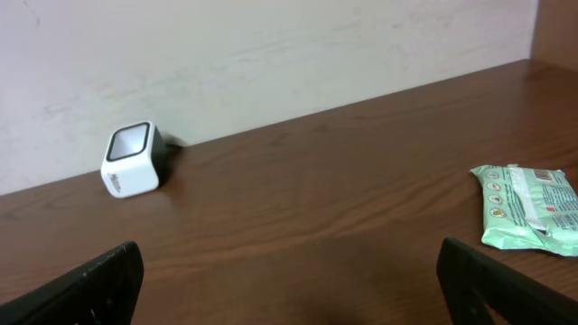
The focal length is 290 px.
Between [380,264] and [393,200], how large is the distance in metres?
0.093

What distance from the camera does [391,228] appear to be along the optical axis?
309mm

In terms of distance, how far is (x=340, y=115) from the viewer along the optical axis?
1.897ft

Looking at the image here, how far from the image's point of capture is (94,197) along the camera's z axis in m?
0.542

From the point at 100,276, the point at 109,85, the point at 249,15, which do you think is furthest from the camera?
the point at 109,85

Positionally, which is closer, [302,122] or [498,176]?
[498,176]

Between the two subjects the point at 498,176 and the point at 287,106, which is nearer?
the point at 498,176

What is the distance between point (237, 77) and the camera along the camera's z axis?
0.567 m

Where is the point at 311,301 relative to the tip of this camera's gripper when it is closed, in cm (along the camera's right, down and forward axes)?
(2.2, 9.1, 16.8)

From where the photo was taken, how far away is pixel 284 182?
42.9cm

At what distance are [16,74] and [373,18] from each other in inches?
26.06

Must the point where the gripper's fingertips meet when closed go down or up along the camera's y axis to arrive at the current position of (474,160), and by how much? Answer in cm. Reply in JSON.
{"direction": "up", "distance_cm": 3.6}

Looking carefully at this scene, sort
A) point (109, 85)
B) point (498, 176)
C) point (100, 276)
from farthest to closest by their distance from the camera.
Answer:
point (109, 85) > point (498, 176) > point (100, 276)

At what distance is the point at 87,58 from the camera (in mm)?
528

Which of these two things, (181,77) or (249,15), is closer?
(249,15)

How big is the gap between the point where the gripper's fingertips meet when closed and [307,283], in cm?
20.1

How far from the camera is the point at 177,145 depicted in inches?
24.82

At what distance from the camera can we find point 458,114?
1.551 feet

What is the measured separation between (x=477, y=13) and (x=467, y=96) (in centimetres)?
16.7

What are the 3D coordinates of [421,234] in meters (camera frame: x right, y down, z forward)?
(0.136, 0.074, 0.294)

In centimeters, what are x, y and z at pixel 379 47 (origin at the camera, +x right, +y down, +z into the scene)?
(17.9, -21.9, 55.9)

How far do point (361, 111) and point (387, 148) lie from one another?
0.150 m

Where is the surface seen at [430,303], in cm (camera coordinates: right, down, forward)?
(11.6, 11.5, 23.4)

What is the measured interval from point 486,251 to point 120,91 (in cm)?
62.4

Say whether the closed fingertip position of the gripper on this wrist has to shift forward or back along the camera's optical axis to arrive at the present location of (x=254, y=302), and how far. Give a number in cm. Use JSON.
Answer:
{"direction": "forward", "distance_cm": 18.0}

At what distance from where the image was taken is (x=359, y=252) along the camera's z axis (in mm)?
293

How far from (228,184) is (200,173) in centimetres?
8.3
